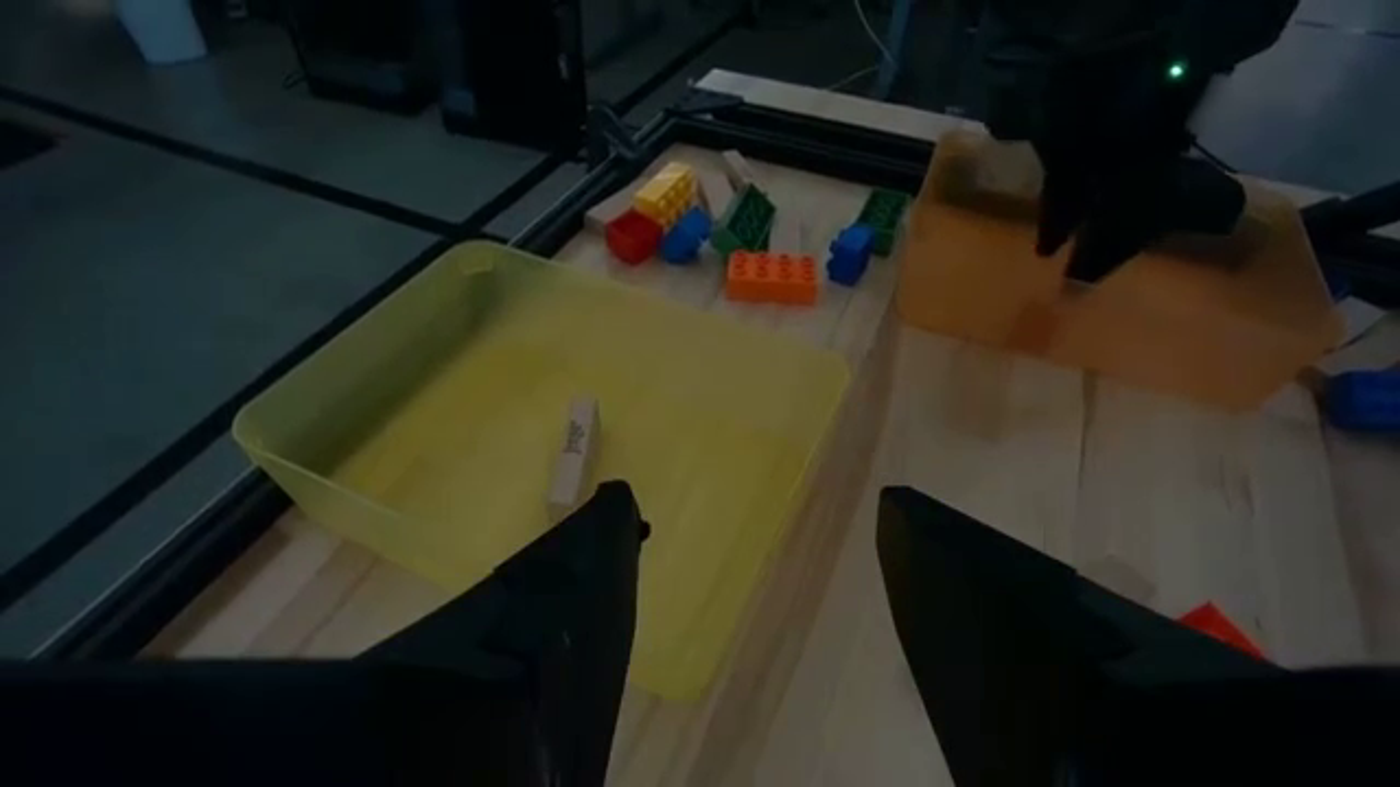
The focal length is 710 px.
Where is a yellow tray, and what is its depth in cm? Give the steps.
Pixel: (405, 433)
Endpoints: (351, 327), (778, 540)
Size in the image = √((778 − 351)² + (540 − 327)²) = 477 px
True size ≈ 25.5 cm
Depth = focal length × true size ÷ size in the image = 710 × 25.5 ÷ 477 = 38.0 cm
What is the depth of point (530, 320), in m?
0.463
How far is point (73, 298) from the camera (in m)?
1.853
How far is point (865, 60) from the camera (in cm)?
313.2
